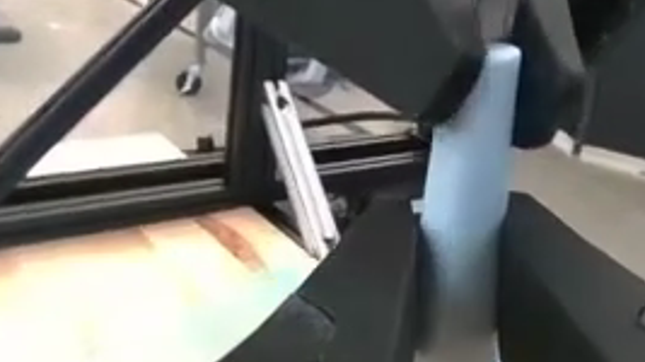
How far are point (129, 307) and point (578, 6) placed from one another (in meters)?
0.384

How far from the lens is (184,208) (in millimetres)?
631

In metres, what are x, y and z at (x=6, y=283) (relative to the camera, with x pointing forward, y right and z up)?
(0.514, -0.197, -0.062)

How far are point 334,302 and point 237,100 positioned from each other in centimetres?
56.1

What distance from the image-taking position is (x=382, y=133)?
824mm

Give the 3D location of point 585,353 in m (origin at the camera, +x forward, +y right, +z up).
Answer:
(0.068, 0.023, -0.015)

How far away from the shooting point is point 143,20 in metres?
0.552

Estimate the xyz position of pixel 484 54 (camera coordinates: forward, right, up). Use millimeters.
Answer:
(83, 18, 14)

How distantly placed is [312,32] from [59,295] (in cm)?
45.7

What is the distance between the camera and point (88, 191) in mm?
628

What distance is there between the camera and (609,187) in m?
3.504

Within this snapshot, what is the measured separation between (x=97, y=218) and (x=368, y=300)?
1.771ft

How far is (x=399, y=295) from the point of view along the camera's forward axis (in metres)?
0.076

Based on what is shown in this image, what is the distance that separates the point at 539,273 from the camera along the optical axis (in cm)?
8.1

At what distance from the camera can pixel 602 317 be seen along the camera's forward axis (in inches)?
2.77

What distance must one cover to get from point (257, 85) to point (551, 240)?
0.544m

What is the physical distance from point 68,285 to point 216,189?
159 mm

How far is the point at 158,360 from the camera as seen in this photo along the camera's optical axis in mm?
456
